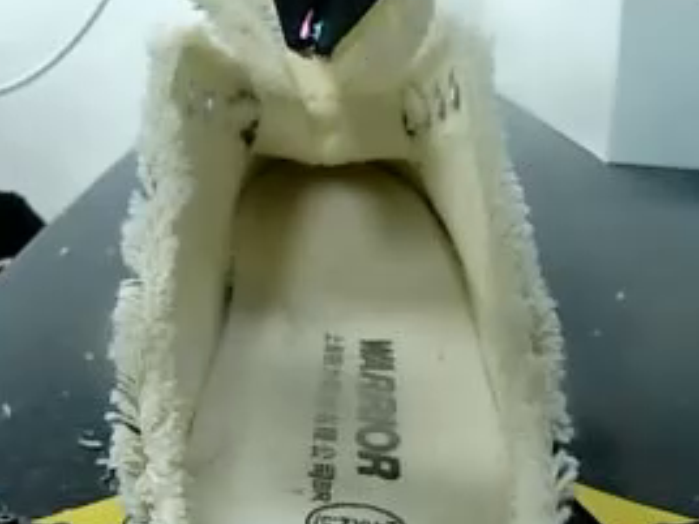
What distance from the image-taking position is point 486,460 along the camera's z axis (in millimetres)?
102

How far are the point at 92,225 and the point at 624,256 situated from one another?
0.28 m

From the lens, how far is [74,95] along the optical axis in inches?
59.57

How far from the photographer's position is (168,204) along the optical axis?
0.10 meters

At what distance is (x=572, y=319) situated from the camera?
19.4 centimetres

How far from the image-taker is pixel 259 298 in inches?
5.91

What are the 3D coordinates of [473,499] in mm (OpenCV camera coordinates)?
(23, 44, 94)

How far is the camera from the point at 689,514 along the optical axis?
0.11 meters

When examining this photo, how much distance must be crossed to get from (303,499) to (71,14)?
1726 mm

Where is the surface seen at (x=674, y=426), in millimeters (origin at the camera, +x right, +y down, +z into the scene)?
(97, 48, 139)

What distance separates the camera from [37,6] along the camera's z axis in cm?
136.0

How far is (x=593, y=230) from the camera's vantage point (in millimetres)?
267

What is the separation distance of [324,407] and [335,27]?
79 mm

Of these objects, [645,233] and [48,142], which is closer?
[645,233]

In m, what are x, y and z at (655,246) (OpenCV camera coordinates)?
(0.156, -0.010, 0.250)

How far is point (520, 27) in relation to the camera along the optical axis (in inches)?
21.24

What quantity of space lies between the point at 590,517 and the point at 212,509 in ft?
0.22

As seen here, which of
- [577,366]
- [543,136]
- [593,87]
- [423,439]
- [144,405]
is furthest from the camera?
[543,136]

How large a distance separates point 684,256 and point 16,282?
32.8 centimetres

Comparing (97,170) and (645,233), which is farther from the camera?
(97,170)

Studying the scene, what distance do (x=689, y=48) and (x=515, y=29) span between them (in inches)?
9.91

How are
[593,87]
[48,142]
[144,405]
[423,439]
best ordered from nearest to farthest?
[144,405] < [423,439] < [593,87] < [48,142]

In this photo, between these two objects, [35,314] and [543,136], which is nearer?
[35,314]
